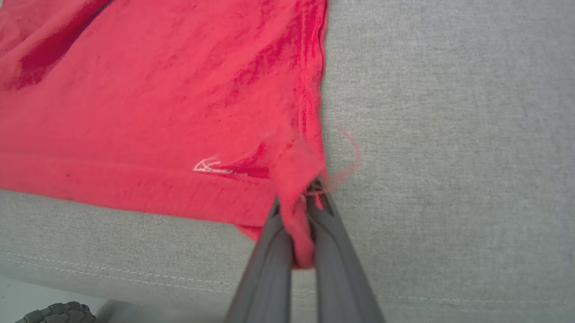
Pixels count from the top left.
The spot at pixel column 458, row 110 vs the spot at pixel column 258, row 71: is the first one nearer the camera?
Yep.
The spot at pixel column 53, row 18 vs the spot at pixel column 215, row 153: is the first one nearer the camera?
Nope.
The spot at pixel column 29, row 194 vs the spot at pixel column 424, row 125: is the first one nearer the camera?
Nope.
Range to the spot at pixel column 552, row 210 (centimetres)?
14.2cm.
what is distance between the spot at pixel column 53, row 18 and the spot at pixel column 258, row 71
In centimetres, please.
21.3cm.
